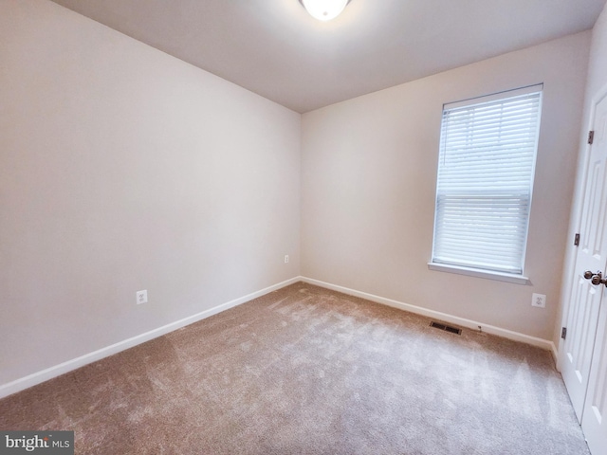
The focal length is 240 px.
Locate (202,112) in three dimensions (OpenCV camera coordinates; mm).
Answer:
(-1023, -1168, 2385)

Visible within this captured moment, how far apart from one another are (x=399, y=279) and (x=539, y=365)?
1270 millimetres

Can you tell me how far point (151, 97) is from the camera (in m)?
2.03

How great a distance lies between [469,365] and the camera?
6.05 feet

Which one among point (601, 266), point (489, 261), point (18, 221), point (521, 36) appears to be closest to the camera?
point (601, 266)

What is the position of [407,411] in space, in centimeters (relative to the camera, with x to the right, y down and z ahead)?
(63, 112, 143)

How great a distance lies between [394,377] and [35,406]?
2.31 meters

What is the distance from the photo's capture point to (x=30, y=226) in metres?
1.56

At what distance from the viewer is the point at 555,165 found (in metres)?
1.92

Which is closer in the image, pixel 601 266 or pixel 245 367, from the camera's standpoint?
pixel 601 266

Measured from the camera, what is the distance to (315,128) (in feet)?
11.1

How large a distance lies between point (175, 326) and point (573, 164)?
3.72m

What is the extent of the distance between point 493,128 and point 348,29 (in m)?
1.59

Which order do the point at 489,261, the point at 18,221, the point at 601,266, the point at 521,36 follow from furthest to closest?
the point at 489,261 → the point at 521,36 → the point at 18,221 → the point at 601,266

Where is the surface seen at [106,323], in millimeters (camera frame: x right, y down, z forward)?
(-1592, 779, 1904)

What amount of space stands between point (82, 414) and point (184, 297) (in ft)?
3.56

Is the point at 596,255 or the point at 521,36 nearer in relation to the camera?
the point at 596,255

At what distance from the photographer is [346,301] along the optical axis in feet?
9.91

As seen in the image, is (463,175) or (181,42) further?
(463,175)

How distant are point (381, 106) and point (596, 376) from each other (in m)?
2.73

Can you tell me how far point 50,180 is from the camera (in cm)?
161

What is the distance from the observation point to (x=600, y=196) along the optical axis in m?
1.35

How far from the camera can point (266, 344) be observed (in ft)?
6.88
